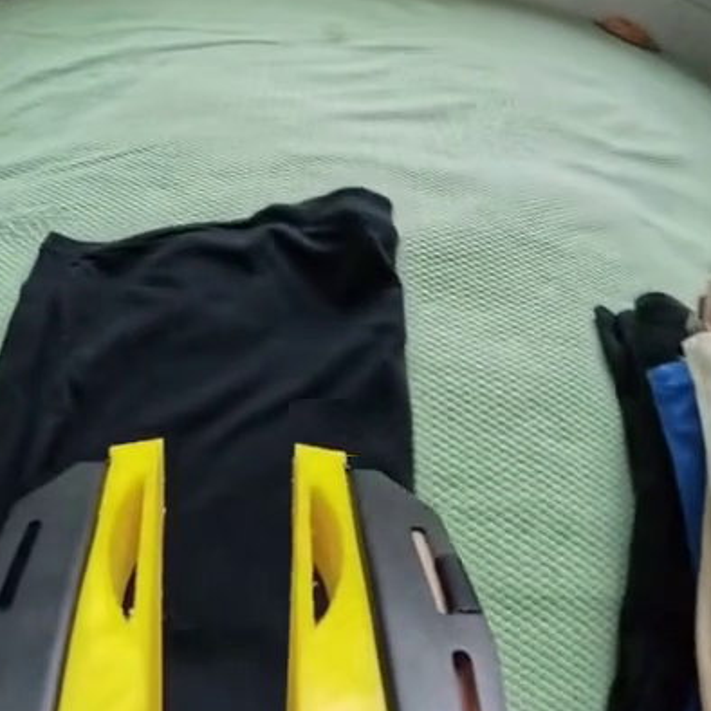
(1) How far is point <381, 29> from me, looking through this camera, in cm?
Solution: 90.7 cm
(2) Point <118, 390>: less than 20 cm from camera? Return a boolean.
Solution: false
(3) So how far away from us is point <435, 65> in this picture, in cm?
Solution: 82.0 cm
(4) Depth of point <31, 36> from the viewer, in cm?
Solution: 78.1 cm
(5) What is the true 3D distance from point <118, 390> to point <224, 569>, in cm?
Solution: 15.0 cm
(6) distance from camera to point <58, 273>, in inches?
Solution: 15.2 in
